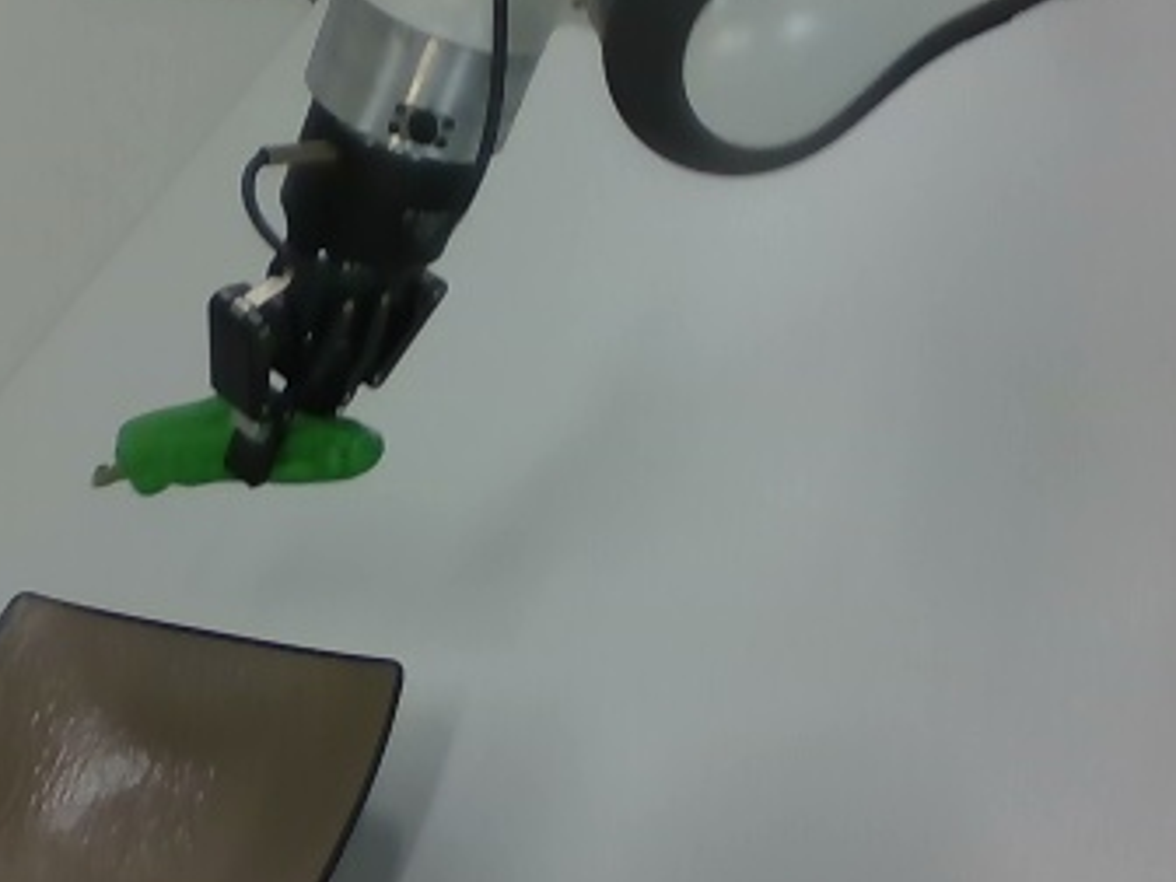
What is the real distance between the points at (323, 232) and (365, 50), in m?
0.081
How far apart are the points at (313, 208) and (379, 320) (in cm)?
7.7
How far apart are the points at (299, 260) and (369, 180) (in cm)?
4.9
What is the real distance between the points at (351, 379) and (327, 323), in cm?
5.6
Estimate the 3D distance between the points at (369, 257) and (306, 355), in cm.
5.9
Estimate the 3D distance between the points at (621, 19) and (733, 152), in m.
0.062
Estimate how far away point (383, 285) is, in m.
0.919
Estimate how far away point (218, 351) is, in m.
0.903
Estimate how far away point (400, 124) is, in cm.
83.7
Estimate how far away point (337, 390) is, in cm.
95.6
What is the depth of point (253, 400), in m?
0.907
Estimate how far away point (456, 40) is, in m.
0.822
